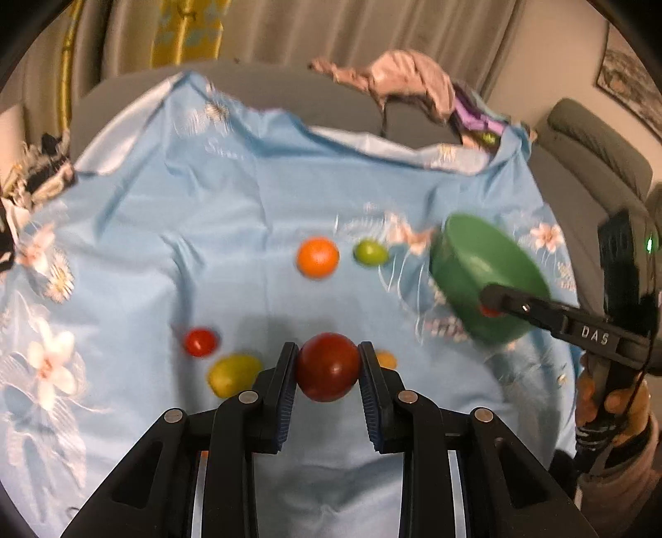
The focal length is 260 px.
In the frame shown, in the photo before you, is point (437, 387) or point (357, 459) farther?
point (437, 387)

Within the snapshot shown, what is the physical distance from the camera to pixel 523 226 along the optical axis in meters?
0.584

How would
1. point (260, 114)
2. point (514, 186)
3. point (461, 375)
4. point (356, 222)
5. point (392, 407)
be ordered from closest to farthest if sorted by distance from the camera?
point (392, 407), point (461, 375), point (356, 222), point (260, 114), point (514, 186)

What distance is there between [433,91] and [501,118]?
0.838 feet

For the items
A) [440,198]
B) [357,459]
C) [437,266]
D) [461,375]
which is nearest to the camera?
[357,459]

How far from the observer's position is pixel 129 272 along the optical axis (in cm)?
19.3

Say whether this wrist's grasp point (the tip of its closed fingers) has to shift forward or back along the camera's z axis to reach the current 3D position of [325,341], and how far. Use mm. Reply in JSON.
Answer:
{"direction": "back", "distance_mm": 24}

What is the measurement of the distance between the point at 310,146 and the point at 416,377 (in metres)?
0.490

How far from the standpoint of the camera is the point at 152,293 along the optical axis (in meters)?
0.193

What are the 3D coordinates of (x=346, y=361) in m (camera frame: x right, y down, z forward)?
(0.007, 0.032, 0.103)

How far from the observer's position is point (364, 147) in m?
0.532

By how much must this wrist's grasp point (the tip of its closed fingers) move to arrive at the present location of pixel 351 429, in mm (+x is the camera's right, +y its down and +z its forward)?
(18, 87, 58)

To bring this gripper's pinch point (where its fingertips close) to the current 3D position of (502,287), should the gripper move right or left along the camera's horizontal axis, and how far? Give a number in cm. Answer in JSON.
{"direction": "right", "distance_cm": 12.4}

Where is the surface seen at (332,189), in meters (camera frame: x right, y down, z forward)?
(0.004, -0.166, 0.430)

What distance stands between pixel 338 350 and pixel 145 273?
0.203m

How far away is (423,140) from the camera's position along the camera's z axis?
56.8 cm

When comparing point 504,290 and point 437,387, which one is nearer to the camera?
point 504,290

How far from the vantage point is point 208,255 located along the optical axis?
0.261 m

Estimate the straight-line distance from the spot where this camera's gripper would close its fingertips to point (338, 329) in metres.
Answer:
0.125

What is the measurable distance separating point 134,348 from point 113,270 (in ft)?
0.282

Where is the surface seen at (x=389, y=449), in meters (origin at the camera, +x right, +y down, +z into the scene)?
(0.018, 0.050, 0.064)

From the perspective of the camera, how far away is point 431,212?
43.7 centimetres

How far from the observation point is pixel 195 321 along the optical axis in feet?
0.712

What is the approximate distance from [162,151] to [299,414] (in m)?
0.466

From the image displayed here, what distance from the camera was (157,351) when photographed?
16.5cm

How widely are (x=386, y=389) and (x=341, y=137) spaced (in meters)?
0.555

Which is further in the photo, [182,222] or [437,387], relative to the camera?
[182,222]
